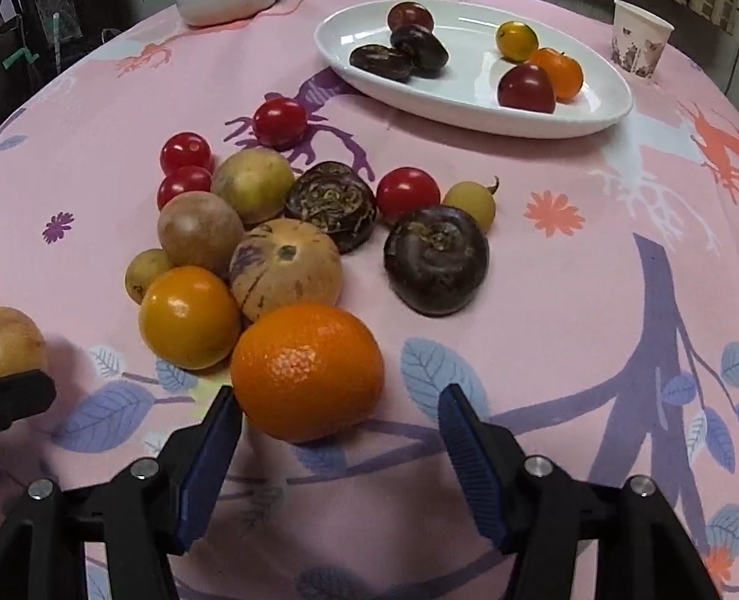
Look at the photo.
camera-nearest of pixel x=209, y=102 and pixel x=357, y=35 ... pixel x=209, y=102
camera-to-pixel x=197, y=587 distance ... 3.7 inches
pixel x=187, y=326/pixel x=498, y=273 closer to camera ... pixel x=187, y=326
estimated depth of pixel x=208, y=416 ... 3.8 inches
